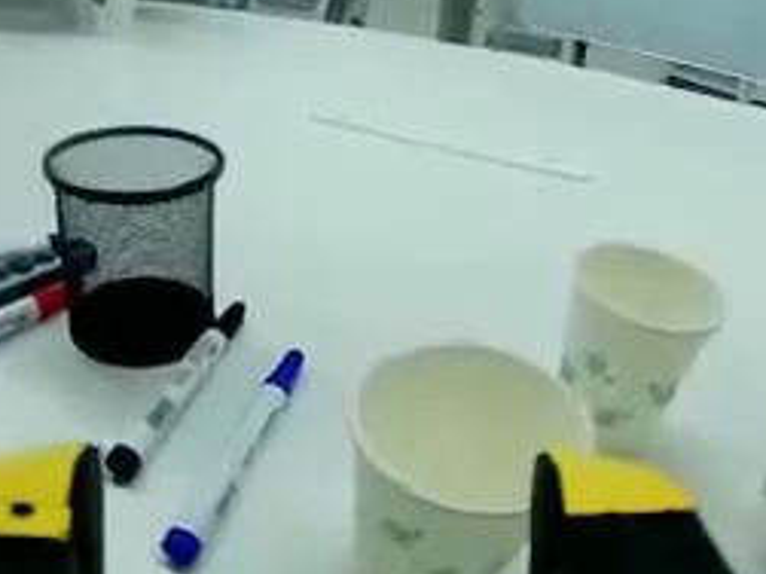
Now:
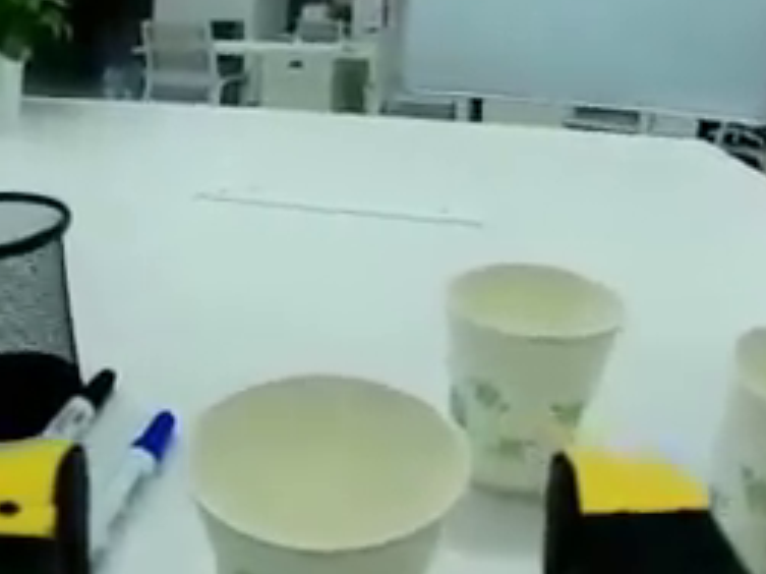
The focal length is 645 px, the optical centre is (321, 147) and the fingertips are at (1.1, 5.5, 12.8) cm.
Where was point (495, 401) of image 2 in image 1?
[602, 372]
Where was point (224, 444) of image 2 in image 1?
[381, 397]
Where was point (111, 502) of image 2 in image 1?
[245, 439]
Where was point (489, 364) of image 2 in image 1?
[602, 340]
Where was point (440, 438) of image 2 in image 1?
[564, 408]
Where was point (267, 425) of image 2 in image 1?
[417, 384]
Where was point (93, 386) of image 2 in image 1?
[225, 318]
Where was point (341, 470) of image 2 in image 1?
[471, 429]
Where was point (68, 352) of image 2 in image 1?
[203, 283]
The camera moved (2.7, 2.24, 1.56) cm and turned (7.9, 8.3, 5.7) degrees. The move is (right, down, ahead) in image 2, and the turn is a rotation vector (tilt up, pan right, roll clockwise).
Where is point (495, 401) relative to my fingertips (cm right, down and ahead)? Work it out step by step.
In image 1: (602, 372)
Lens distortion: too large to triangulate
Estimated depth ≈ 22.5 cm
Right of the camera ≈ 6.6 cm
Down from the camera ≈ 9.6 cm
From the fingertips = (right, down, depth) - fingertips = (6.6, 9.6, 22.5) - (1.1, 5.5, 12.8) = (5.5, 4.1, 9.7) cm
Between the fingers? no
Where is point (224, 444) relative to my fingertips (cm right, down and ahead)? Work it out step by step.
In image 1: (381, 397)
Lens distortion: too large to triangulate
Estimated depth ≈ 16.3 cm
Right of the camera ≈ -2.7 cm
Down from the camera ≈ 8.2 cm
From the fingertips = (right, down, depth) - fingertips = (-2.7, 8.2, 16.3) - (1.1, 5.5, 12.8) = (-3.8, 2.7, 3.5) cm
Between the fingers? no
